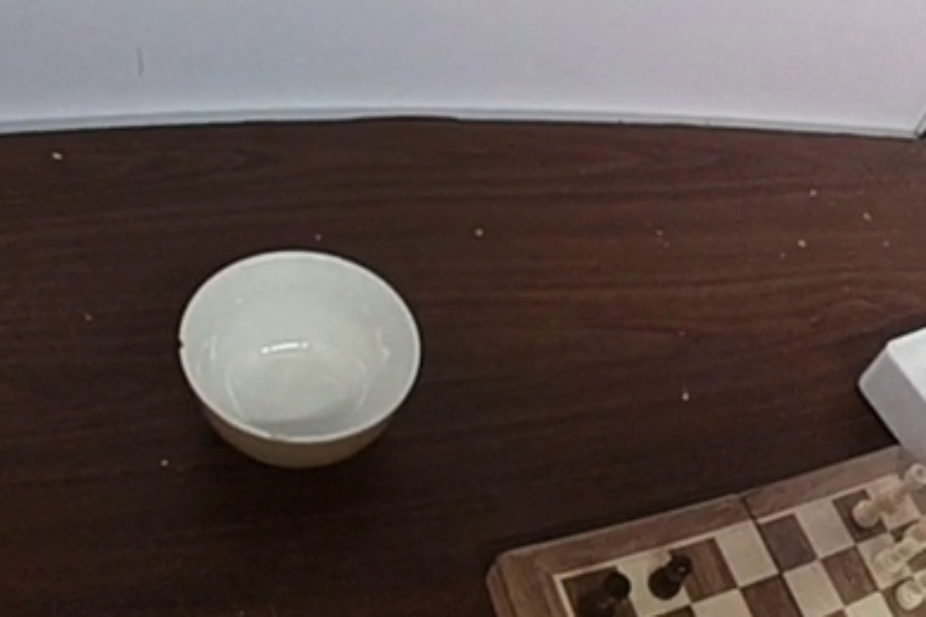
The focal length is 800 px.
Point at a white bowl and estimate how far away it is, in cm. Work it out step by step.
Pixel: (300, 345)
Endpoints: (181, 359), (419, 359)
Apparent size = 419 - 181 = 238 px
True size ≈ 11.5 cm
Distance from the camera = focal length · true size / apparent size = 800 · 11.5 / 238 = 38.7 cm
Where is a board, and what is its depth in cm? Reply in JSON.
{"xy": [784, 573], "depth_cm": 37.8}
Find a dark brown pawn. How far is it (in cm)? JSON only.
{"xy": [663, 582], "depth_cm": 35.4}
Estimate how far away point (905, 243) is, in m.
0.674
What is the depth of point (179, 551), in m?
0.349
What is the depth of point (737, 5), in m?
0.677
